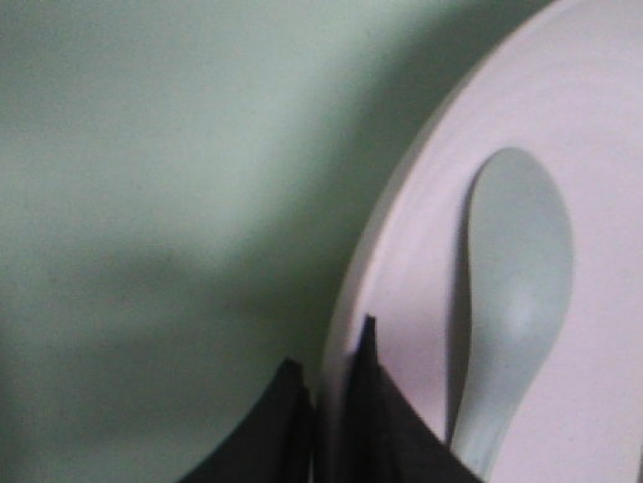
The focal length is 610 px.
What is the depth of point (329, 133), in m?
0.152
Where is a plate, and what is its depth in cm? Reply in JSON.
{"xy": [615, 90], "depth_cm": 18.5}
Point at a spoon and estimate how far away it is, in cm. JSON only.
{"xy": [518, 220], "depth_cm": 16.5}
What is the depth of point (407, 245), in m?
0.152
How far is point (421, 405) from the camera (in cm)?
16.3
